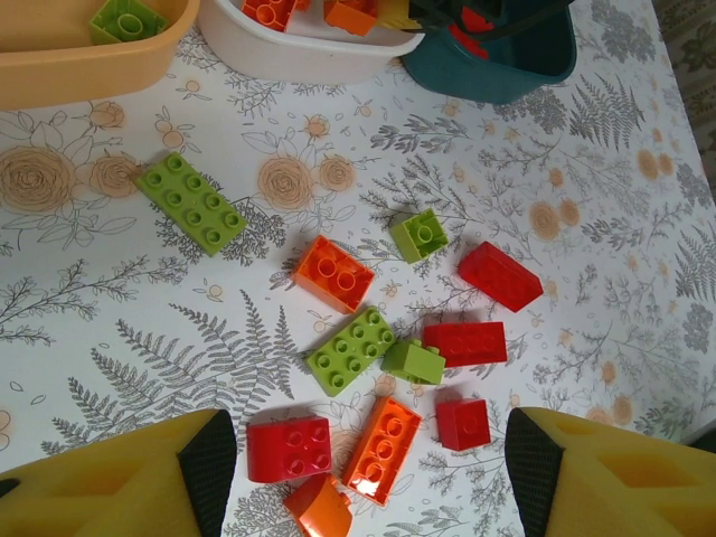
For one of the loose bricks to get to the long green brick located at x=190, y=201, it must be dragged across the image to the left.
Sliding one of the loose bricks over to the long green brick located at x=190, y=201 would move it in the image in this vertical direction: up.
